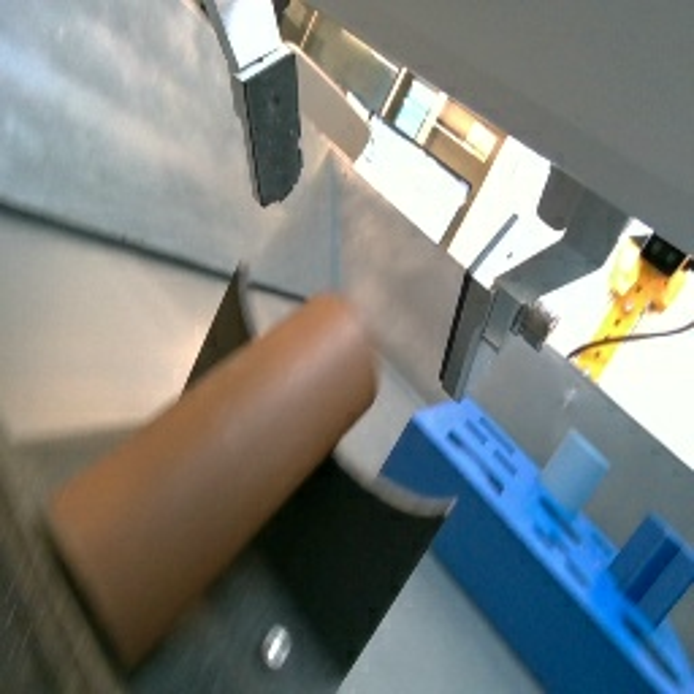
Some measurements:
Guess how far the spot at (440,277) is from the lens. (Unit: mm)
599
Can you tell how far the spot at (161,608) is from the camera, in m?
0.103
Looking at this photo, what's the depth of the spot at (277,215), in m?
0.511
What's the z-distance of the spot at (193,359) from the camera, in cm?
27.5
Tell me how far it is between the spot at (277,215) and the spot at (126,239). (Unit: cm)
21.9
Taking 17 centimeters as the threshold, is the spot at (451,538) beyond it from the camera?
yes
